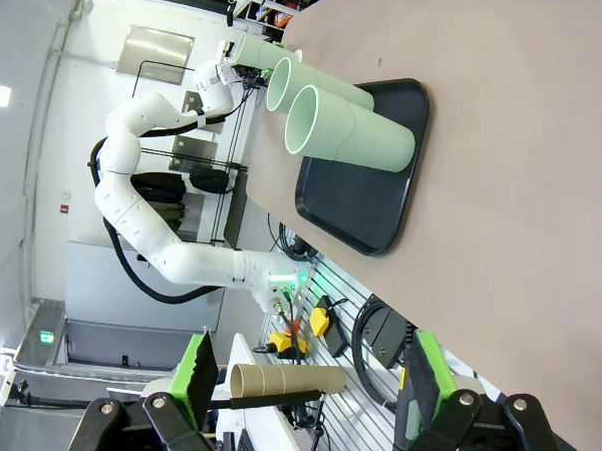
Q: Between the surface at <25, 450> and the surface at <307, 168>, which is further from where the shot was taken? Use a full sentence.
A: Given the surface at <307, 168> and the surface at <25, 450>, the farther one from the lens is the surface at <25, 450>.
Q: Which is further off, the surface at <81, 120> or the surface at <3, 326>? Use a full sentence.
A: Comparing how far the surface at <81, 120> and the surface at <3, 326> are from the camera, the farther is the surface at <81, 120>.
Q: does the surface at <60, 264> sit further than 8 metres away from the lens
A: No.
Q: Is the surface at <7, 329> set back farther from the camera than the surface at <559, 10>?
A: Yes.
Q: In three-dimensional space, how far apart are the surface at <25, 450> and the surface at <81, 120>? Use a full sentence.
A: A string stretched from the surface at <25, 450> to the surface at <81, 120> would measure 3.57 metres.
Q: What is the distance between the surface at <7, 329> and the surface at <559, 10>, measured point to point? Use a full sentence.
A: The Euclidean distance from the surface at <7, 329> to the surface at <559, 10> measures 4.80 metres.
